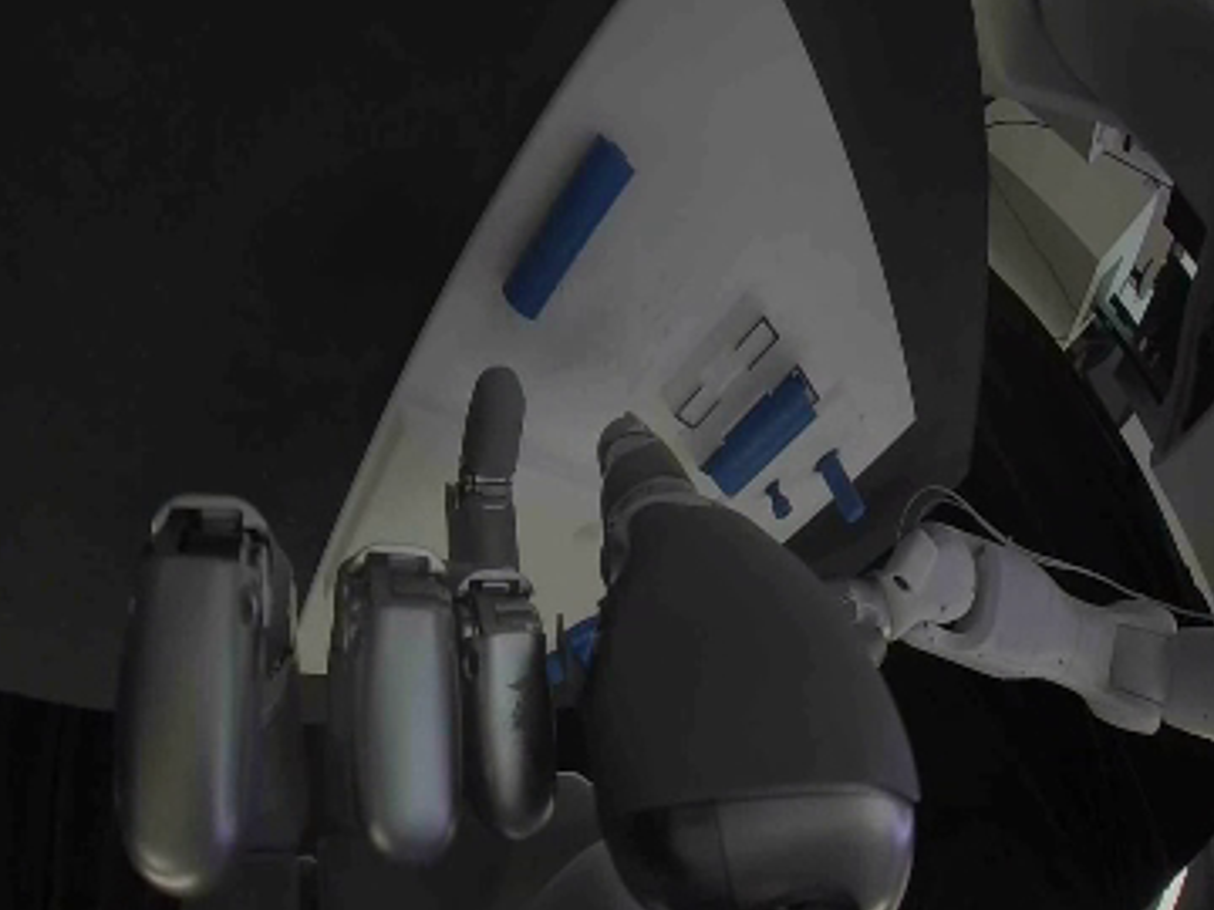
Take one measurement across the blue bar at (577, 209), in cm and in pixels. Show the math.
Real span: about 5.0 cm
Edge pixels: (512, 308), (619, 148)
Span in the image = sqrt((619 - 512)^2 + (308 - 148)^2) = 192 px
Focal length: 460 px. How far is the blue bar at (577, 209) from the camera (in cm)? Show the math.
Depth = focal length * real span / span in the image = 460 * 5.0 / 192 = 12.0 cm
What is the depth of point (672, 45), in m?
0.10
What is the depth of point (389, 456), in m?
0.18
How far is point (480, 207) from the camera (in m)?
0.13
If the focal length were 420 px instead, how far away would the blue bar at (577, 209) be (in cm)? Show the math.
Depth = focal length * real span / span in the image = 420 * 5.0 / 192 = 10.9 cm
